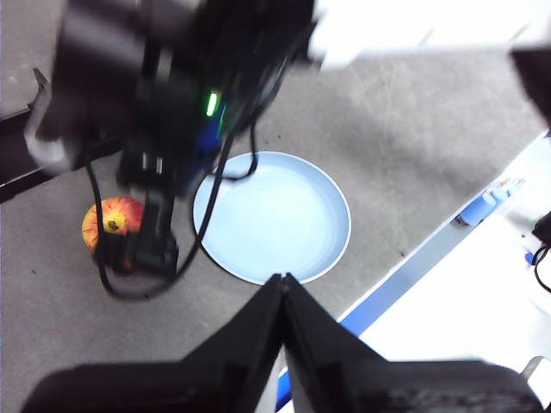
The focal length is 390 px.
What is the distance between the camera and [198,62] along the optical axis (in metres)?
0.249

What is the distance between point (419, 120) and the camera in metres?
0.658

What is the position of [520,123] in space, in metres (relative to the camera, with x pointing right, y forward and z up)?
(0.423, 0.697, 0.149)

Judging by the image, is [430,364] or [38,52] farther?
[38,52]

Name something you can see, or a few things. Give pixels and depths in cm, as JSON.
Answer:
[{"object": "blue plate", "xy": [270, 214], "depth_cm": 50.2}, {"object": "red apple", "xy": [111, 221], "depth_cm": 40.6}]

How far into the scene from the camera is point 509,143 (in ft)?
2.176

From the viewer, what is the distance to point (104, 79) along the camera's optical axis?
23.8 cm

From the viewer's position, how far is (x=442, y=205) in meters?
0.567

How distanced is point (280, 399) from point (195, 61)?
0.319 meters

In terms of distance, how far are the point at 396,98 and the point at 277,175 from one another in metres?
0.289

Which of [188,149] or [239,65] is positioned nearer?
[239,65]

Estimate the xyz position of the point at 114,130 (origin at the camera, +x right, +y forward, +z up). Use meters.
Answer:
(-0.117, 0.275, 0.054)

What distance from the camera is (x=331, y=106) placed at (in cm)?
64.5

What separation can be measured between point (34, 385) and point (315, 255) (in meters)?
0.314

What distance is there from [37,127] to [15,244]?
0.217 m

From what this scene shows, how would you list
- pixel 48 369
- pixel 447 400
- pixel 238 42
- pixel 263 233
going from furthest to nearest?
pixel 263 233 → pixel 48 369 → pixel 238 42 → pixel 447 400

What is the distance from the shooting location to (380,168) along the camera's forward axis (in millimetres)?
587

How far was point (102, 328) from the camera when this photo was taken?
1.324ft
